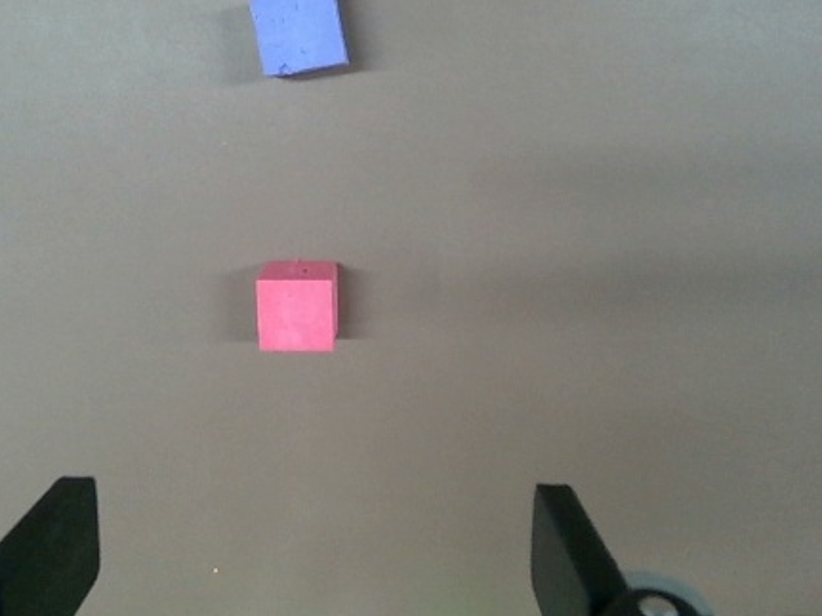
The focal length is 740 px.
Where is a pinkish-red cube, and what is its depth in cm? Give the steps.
Pixel: (296, 308)
Edge pixels: (256, 306), (338, 306)
Apparent span = 338 − 256 = 82 px
True span ≈ 6.5 cm
Distance from the camera = focal length × true span ÷ apparent span = 740 × 6.5 ÷ 82 = 58.7 cm
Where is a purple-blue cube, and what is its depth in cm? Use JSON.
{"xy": [298, 31], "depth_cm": 53.8}
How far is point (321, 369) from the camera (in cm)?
65.5
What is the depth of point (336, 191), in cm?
62.1
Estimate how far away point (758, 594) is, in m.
0.692
